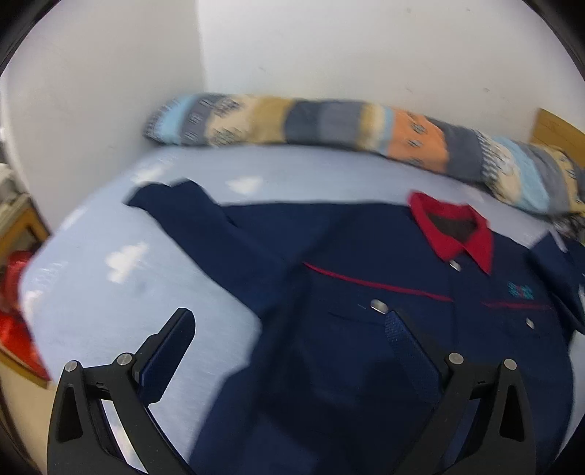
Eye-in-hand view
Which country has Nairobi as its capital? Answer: Kenya
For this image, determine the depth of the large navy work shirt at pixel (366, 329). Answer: About 223 millimeters.
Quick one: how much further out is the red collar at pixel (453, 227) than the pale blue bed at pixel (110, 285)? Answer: About 55 millimeters.
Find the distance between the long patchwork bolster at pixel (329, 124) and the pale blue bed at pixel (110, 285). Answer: About 646 millimeters.
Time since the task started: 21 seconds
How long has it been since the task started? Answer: It has been 21 seconds since the task started.
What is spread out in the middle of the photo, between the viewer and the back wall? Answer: It is a navy long-sleeved shirt with a red collar.
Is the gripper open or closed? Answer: It is open.
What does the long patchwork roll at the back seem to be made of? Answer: Fabric
